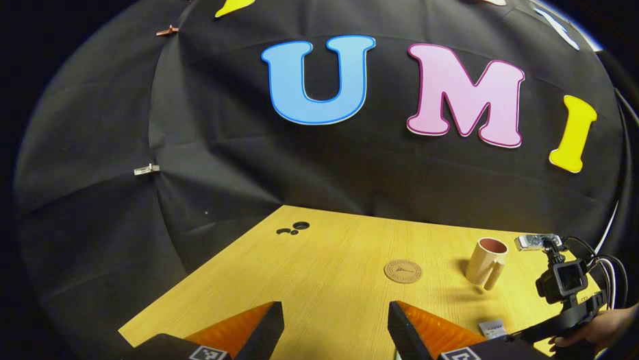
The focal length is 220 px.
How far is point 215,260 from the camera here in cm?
47.1

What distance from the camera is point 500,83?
39.8 cm

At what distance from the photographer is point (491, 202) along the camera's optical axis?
0.53m

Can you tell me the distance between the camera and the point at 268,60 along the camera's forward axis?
570 mm

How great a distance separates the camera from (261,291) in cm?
37.7

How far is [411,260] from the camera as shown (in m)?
0.47

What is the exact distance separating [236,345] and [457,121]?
2.138 ft

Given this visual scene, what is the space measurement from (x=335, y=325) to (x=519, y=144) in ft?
2.31

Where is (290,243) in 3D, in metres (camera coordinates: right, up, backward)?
(-0.082, -0.192, -0.563)

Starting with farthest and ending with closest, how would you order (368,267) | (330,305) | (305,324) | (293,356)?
(368,267)
(330,305)
(305,324)
(293,356)

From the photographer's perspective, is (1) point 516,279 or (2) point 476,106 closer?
(1) point 516,279

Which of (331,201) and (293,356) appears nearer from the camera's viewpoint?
(293,356)

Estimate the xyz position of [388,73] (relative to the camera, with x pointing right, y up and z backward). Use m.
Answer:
(0.174, 0.333, -0.506)

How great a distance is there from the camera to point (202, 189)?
70.7 centimetres

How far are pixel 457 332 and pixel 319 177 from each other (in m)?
0.65

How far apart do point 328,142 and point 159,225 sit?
643 millimetres

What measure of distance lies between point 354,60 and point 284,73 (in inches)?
7.94

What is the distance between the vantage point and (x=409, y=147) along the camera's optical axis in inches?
22.53

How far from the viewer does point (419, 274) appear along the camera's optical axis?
1.347 ft

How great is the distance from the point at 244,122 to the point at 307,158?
0.830 feet

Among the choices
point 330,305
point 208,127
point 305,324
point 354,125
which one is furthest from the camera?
point 208,127

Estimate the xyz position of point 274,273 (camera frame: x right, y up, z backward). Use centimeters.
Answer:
(-10.2, -23.0, -43.5)

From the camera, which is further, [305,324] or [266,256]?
[266,256]
